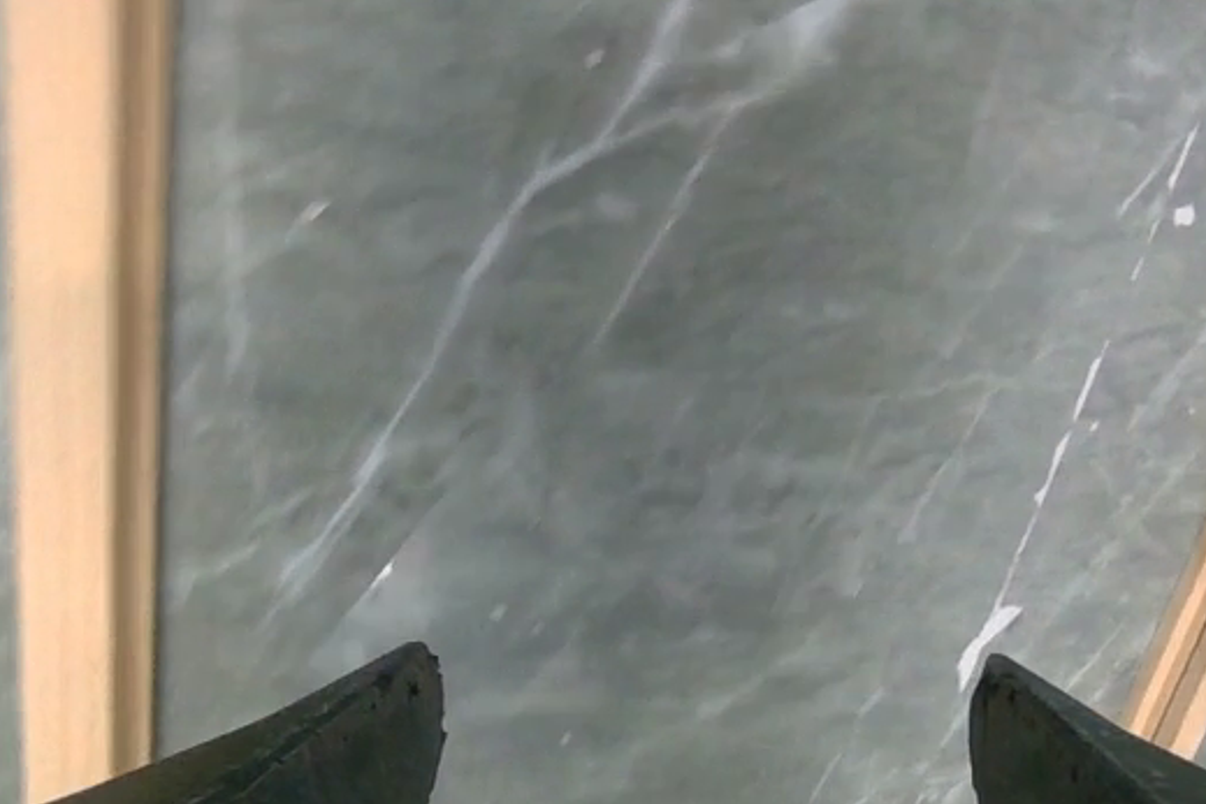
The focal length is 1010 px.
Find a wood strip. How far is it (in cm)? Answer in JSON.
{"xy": [89, 35], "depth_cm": 15.2}
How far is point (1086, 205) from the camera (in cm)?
25.6
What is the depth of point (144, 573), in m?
0.21
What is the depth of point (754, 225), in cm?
22.5
